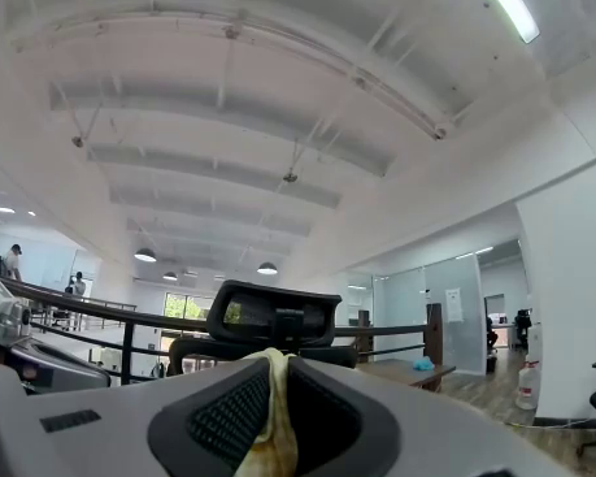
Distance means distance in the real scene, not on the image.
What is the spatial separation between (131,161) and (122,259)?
3.716m

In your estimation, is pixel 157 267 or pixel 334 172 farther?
pixel 157 267

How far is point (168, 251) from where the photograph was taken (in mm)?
5537

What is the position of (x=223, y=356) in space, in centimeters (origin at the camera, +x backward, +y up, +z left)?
(-38.3, -27.0, 17.0)

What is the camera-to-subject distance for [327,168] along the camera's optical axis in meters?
3.543

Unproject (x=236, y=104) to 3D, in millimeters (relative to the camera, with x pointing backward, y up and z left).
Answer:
(-2416, 1870, 802)

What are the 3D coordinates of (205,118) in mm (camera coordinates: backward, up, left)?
(-2425, 1718, 1254)

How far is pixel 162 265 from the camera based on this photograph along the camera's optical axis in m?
5.634

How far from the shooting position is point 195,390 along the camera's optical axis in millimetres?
52

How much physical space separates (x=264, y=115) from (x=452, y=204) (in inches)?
109.82

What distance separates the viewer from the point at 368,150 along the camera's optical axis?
309.9 centimetres

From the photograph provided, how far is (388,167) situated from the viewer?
335.7 cm

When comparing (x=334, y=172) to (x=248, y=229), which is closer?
(x=334, y=172)

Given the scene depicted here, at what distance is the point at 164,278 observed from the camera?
5494 mm

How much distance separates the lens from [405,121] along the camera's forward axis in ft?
8.154

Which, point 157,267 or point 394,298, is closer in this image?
point 394,298

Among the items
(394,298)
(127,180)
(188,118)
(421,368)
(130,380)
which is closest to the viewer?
(130,380)

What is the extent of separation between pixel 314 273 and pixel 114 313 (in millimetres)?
4577

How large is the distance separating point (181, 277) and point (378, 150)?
6.413 m

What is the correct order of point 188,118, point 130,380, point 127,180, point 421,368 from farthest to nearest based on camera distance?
point 127,180 → point 188,118 → point 421,368 → point 130,380

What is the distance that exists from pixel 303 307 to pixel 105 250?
6.850 meters

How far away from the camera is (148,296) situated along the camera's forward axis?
16.563 ft

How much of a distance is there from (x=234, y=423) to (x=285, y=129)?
3.263 m
